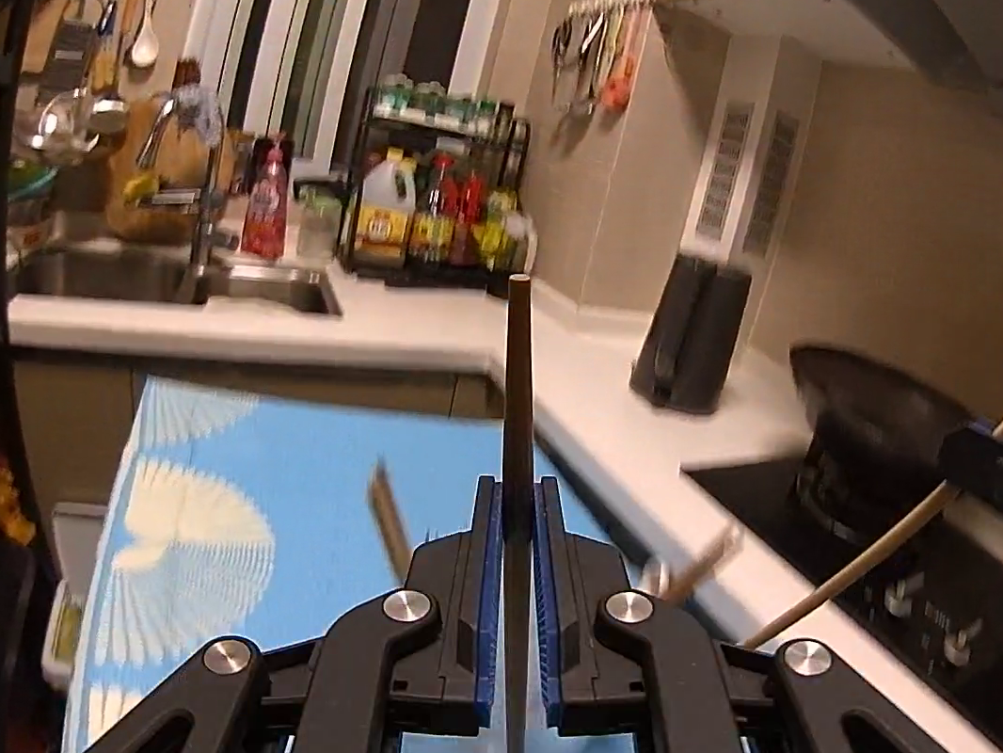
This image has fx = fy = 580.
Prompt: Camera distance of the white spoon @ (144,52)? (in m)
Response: 0.972 meters

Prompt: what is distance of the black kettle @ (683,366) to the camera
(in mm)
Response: 862 millimeters

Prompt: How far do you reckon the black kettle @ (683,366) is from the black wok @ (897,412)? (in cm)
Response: 34.5 centimeters

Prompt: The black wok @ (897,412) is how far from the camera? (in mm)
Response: 726 millimeters

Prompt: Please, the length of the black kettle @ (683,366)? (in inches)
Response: 9.2 inches

